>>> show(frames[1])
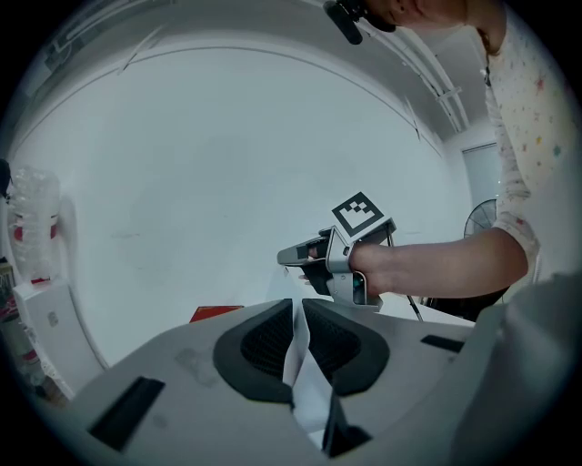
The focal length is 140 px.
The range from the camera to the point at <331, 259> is seventeen centimetres.
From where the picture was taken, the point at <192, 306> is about thirty-nine centimetres away.
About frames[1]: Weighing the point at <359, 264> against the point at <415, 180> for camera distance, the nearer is the point at <359, 264>.
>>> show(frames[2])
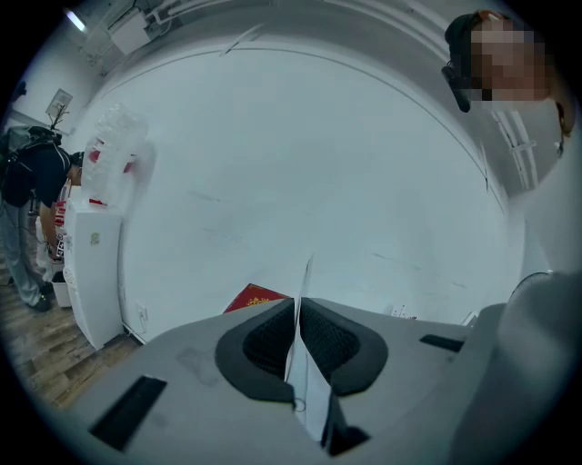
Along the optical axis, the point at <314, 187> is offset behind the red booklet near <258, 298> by nine centimetres.
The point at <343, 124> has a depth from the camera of fifty centimetres.
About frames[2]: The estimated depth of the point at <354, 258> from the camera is fifty centimetres.
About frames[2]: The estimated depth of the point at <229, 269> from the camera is forty-eight centimetres.
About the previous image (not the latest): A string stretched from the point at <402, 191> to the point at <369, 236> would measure ninety centimetres.
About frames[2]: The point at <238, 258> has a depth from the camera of forty-eight centimetres.
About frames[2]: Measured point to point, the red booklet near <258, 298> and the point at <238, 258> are sixteen centimetres apart.
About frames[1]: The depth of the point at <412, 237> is eighty centimetres.
